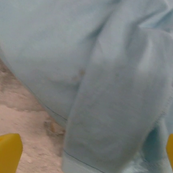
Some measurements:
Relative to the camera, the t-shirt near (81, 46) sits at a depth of 0.132 m.
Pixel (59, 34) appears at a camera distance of 0.132 m.
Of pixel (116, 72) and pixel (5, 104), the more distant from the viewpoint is pixel (5, 104).
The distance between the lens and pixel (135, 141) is 0.114 m.
